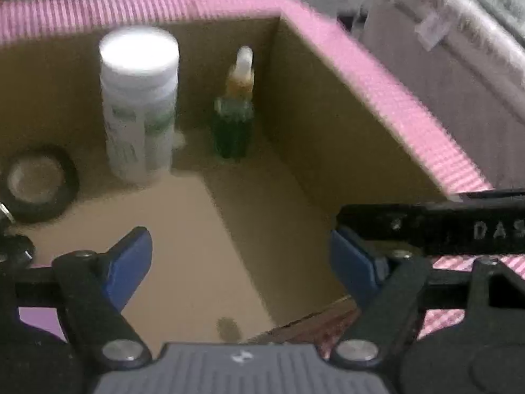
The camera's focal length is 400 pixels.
nearest to cam (the cardboard box|the white bottle at column 137, row 57)	The white bottle.
the white bottle at column 137, row 57 measured width	2in.
